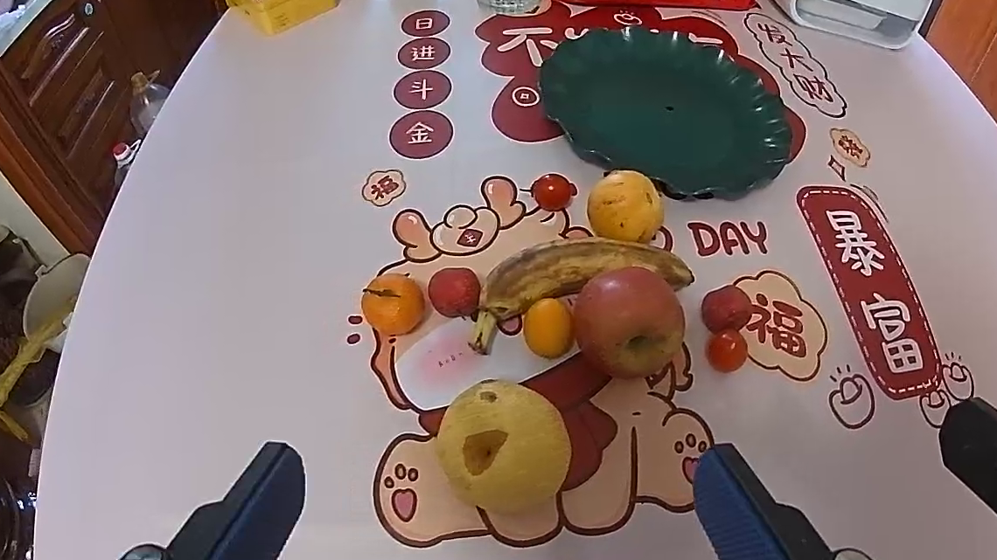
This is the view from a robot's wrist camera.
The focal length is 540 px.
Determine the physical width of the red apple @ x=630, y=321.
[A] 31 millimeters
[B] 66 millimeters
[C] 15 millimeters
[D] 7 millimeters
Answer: [B]
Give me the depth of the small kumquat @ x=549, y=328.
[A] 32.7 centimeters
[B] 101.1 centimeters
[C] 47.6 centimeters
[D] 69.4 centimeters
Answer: [A]
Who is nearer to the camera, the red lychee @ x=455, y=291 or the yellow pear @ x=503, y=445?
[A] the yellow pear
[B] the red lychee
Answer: [A]
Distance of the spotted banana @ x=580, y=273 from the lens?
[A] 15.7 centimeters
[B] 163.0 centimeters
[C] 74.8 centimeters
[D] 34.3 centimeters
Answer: [D]
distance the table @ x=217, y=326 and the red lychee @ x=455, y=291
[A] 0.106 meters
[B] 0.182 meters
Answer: [B]
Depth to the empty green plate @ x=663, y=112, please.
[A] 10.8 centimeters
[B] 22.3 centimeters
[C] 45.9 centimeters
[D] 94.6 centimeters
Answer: [C]
